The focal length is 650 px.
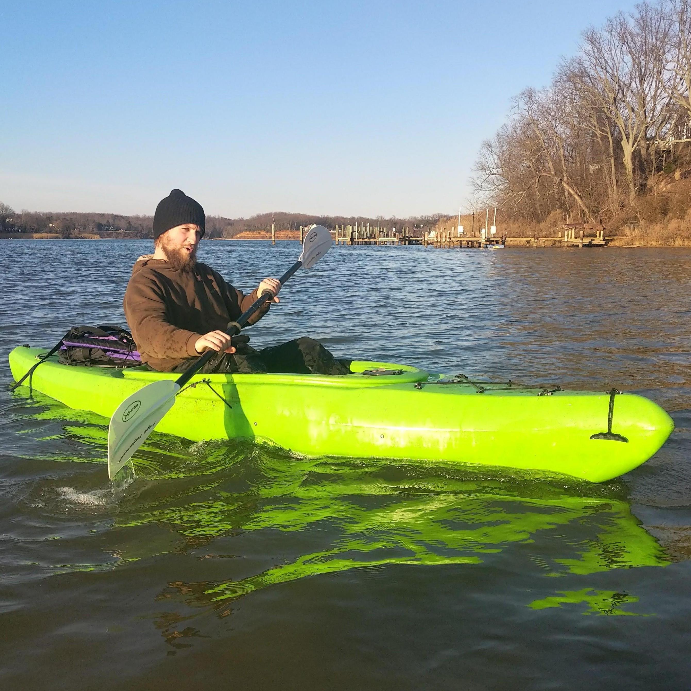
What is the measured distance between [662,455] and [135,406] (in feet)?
9.85

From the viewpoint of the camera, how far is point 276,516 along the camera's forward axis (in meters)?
3.13

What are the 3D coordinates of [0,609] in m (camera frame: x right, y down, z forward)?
(-1.24, 0.94, 2.34)

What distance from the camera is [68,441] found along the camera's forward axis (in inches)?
172

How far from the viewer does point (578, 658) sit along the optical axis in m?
2.03

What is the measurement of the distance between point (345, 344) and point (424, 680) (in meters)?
6.28

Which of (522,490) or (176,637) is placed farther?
(522,490)

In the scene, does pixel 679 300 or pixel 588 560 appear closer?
pixel 588 560

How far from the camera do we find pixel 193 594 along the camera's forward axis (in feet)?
7.98

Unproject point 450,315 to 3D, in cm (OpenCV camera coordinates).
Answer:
(175, -51, 1090)

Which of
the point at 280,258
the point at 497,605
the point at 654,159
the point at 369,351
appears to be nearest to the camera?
the point at 497,605

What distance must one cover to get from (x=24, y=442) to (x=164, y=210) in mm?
1799

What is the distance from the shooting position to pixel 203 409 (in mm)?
4122

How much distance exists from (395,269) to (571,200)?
1792 centimetres

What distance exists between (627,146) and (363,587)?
36865 millimetres

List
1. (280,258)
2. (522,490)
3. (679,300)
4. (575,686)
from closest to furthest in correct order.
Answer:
1. (575,686)
2. (522,490)
3. (679,300)
4. (280,258)

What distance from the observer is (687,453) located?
3.83 metres

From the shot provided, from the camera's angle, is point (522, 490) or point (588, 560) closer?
point (588, 560)

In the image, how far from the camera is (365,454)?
3732 millimetres

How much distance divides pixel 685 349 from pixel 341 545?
565cm

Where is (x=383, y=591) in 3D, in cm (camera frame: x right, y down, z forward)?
(14, 91, 243)

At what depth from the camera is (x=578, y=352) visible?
7.06 meters

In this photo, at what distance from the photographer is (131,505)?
3.30m
